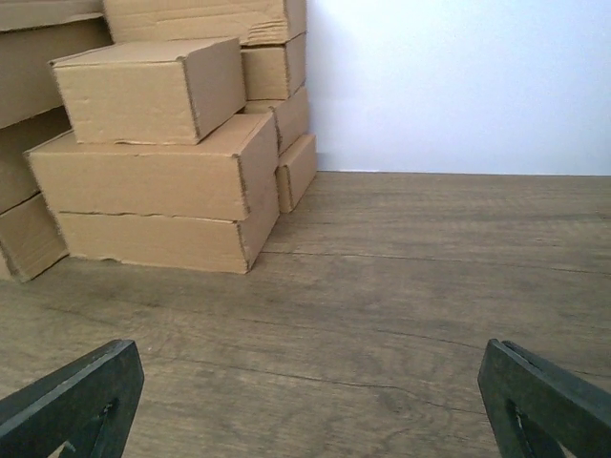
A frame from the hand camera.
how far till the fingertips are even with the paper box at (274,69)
32 cm
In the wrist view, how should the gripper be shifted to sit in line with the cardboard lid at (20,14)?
left 23 cm; up 10 cm
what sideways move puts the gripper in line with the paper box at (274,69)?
left 3 cm
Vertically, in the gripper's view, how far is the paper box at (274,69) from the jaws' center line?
up 6 cm
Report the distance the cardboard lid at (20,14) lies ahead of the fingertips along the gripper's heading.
26 cm
